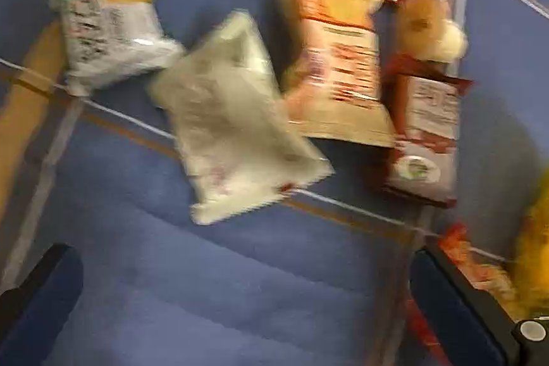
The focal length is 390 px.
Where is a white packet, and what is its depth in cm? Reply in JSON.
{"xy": [243, 154], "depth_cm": 16.7}
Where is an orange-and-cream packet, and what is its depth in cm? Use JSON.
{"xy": [331, 86], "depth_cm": 17.2}
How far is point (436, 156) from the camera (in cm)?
18.1
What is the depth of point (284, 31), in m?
0.220
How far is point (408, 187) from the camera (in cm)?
17.8
